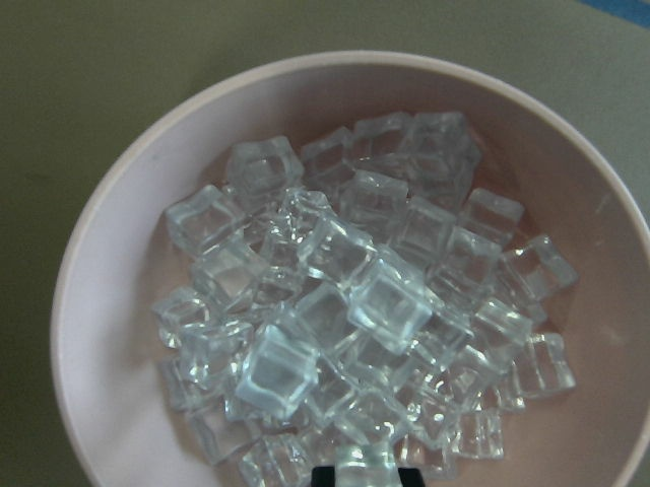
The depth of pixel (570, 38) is 22.4 centimeters.
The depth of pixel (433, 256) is 18.7 centimeters.
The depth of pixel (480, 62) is 22.7 centimeters.
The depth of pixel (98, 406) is 17.1 centimeters.
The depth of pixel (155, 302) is 20.2 centimeters.
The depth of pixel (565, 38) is 22.4 centimeters.
